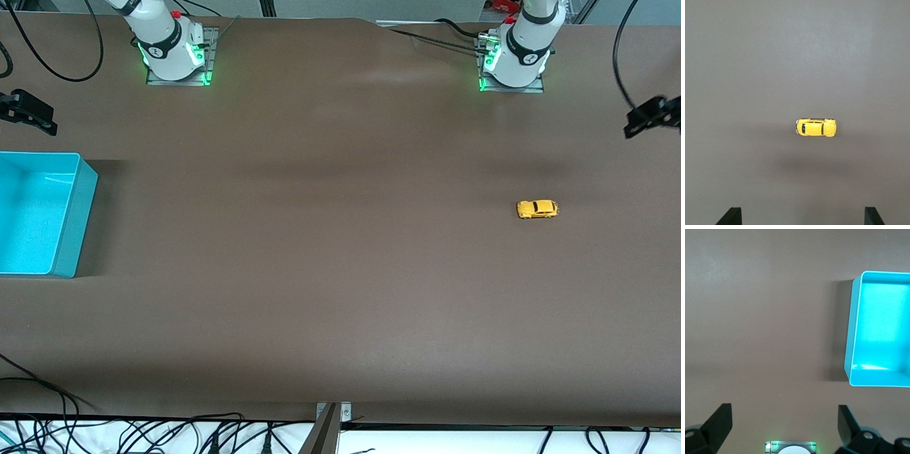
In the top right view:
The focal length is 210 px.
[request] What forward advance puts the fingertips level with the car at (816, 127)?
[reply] The approach-axis offset between the TCP and the car at (816, 127) is 38.4 cm.
